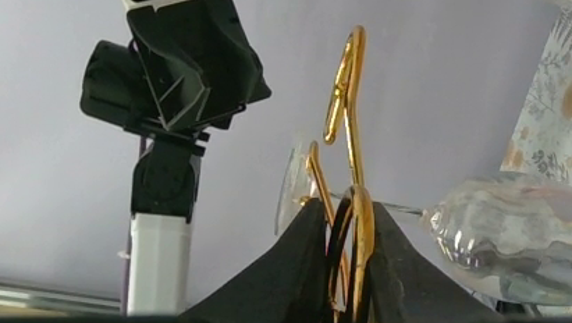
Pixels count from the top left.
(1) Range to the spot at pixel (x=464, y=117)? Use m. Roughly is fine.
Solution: I'd say 0.87 m.
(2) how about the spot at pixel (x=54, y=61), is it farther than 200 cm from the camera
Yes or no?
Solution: no
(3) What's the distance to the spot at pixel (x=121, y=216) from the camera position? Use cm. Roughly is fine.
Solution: 98 cm.
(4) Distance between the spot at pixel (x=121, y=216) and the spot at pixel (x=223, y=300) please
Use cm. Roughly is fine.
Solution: That's roughly 93 cm.
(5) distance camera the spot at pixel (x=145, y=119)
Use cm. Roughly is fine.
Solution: I'd say 55 cm.
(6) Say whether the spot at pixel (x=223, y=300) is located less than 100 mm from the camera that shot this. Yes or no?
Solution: yes
